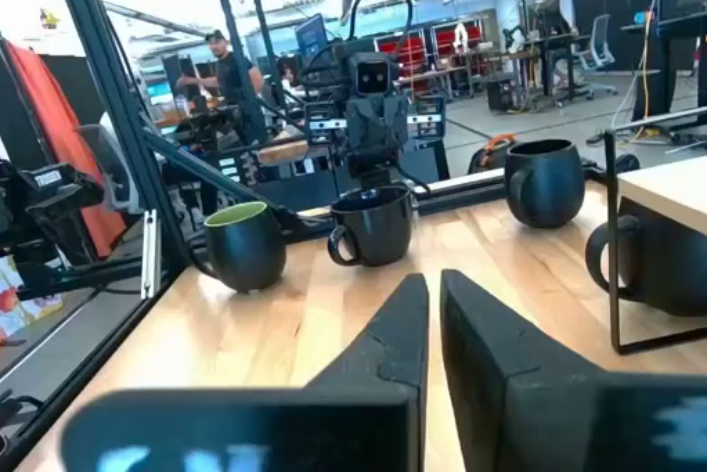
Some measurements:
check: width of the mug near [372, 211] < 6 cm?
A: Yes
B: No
B
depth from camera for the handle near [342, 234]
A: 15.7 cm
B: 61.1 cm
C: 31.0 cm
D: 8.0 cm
B
